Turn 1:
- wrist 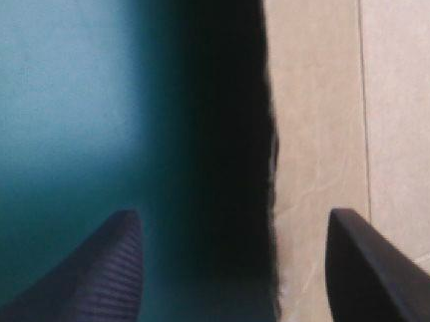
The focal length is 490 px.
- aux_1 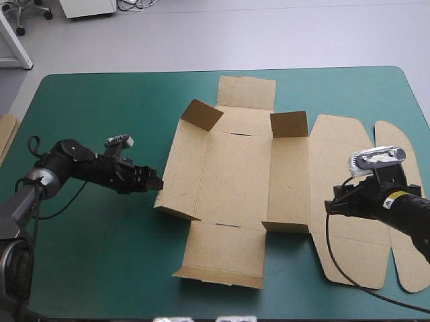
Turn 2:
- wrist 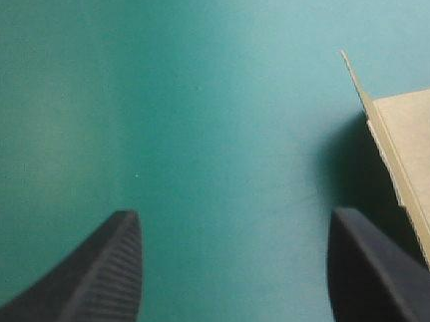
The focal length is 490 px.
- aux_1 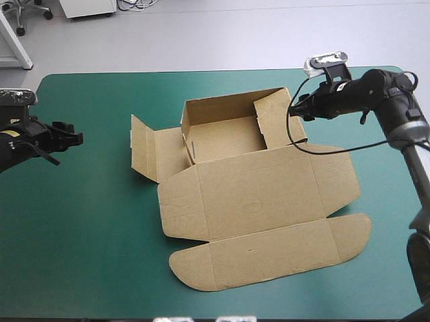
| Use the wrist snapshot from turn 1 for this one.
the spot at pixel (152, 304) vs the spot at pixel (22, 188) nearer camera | the spot at pixel (22, 188) |
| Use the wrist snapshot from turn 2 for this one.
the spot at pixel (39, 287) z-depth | 8.6 cm |
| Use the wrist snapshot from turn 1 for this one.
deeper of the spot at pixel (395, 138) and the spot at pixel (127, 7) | the spot at pixel (395, 138) |
